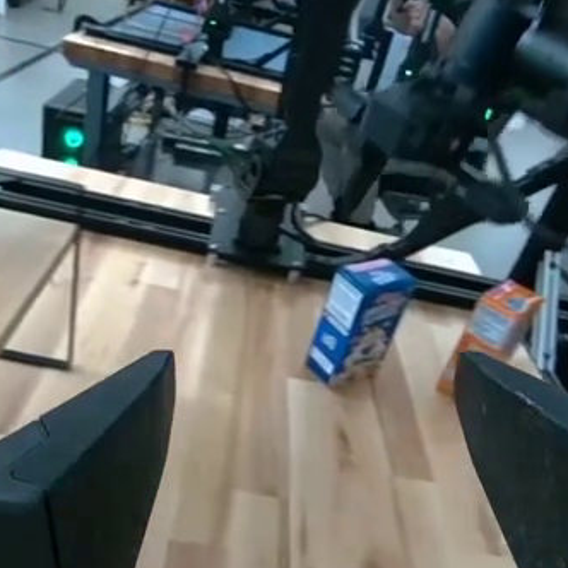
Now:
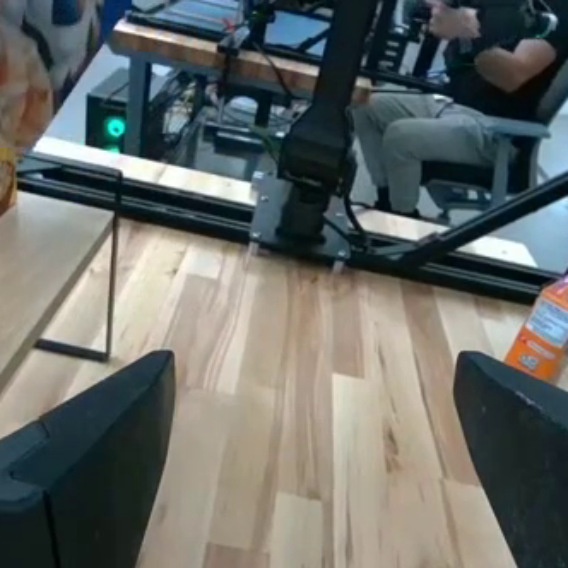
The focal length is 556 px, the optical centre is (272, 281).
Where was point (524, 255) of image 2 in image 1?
[469, 264]
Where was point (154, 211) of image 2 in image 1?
[115, 223]
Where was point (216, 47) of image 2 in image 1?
[174, 60]
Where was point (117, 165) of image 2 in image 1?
[78, 178]
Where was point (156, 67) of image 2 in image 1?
[114, 79]
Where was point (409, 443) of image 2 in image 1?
[361, 443]
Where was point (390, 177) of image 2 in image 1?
[346, 189]
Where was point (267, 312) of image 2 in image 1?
[225, 320]
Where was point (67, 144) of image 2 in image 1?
[27, 157]
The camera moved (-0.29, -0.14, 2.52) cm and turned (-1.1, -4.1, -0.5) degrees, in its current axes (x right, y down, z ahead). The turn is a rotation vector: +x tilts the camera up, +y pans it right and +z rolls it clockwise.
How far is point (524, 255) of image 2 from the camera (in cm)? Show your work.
Match in image 1: (469, 264)
Lens distortion: small
With the camera's turn undone = (469, 264) rotated by (1.1, 4.1, 0.5) degrees = (515, 255)
Shift in x = 515 − 524 = -9 px, too small to triangulate
Estimated depth ≈ 83.6 cm
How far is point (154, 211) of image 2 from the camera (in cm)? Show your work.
Match in image 1: (115, 223)
Lens distortion: small
With the camera's turn undone = (115, 223) rotated by (1.1, 4.1, 0.5) degrees = (157, 212)
Shift in x = 157 − 154 = 3 px, too small to triangulate
Estimated depth ≈ 69.2 cm
